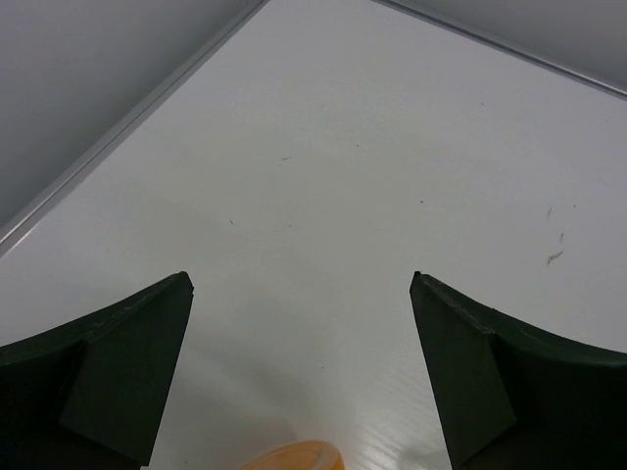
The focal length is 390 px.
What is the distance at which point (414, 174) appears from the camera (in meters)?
0.323

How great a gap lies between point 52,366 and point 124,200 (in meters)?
0.245

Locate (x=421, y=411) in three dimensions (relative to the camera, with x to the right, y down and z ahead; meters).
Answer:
(0.065, 0.110, 0.238)

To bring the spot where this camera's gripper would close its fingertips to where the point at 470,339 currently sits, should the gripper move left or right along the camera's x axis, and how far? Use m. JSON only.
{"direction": "right", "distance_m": 0.044}

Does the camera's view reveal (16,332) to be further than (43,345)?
Yes

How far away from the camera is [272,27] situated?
398mm

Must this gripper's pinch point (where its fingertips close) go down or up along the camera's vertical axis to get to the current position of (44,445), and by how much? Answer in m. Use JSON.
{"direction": "down", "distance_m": 0.021}

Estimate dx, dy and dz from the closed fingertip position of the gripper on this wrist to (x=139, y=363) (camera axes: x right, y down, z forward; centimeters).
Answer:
(-4.3, 1.8, -4.2)

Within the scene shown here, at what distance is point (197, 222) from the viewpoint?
0.945 ft

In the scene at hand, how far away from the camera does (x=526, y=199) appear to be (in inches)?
12.54

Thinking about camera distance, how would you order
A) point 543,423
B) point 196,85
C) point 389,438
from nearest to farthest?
point 543,423
point 389,438
point 196,85

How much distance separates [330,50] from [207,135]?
160 millimetres

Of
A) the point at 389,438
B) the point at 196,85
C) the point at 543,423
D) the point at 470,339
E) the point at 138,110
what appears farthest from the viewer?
the point at 138,110

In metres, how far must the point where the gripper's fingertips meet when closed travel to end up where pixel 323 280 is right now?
0.126

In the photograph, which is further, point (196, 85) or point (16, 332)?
point (196, 85)

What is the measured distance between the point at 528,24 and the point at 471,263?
12.28 inches

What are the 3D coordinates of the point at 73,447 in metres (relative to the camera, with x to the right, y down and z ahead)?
(-0.051, 0.044, 0.079)

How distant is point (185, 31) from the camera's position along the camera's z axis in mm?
449

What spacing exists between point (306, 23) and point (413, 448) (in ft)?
1.313

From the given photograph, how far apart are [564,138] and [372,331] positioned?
0.265m

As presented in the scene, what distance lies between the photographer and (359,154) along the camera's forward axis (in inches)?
12.93

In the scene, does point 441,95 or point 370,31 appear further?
point 370,31

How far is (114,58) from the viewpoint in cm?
38.5

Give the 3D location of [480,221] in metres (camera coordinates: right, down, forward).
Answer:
(0.130, -0.011, 0.305)

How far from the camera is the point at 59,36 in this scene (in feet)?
1.083

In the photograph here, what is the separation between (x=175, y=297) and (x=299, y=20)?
372 millimetres

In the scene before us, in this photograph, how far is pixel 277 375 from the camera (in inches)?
9.54
